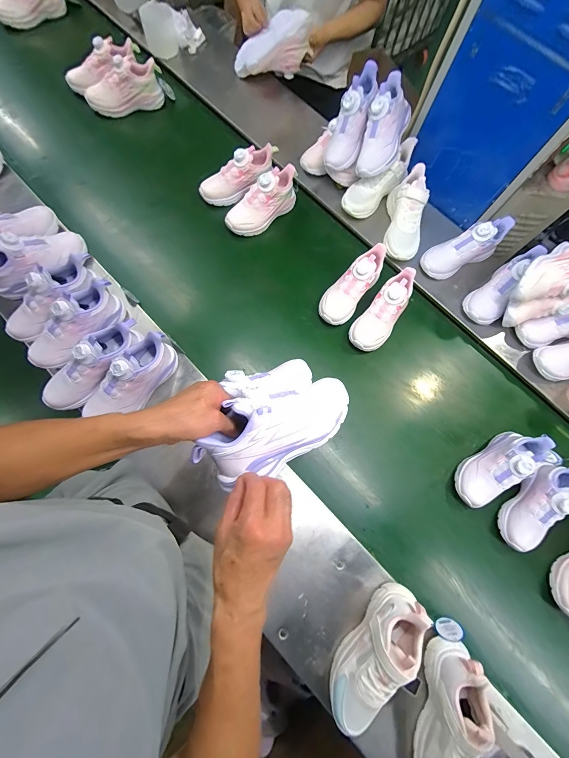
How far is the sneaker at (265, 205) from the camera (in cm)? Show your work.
Edge pixels: (226, 227), (296, 172)
Physical size across the view ≈ 22.9 cm
Size in the image = sqrt((296 - 226)^2 + (227 - 172)^2) = 89 px
Focal length ≈ 300 px
Distance = focal length * physical size / size in the image = 300 * 22.9 / 89 = 77.2 cm
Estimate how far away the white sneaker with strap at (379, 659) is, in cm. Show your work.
Edge pixels: (420, 603), (336, 725)
Physical size across the view ≈ 24.9 cm
Size in the image = sqrt((420 - 336)^2 + (725 - 603)^2) = 148 px
Distance = focal length * physical size / size in the image = 300 * 24.9 / 148 = 50.5 cm
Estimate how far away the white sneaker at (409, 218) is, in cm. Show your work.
Edge pixels: (417, 163), (397, 261)
Physical size across the view ≈ 25.6 cm
Size in the image = sqrt((417 - 397)^2 + (261 - 163)^2) = 100 px
Distance = focal length * physical size / size in the image = 300 * 25.6 / 100 = 76.8 cm
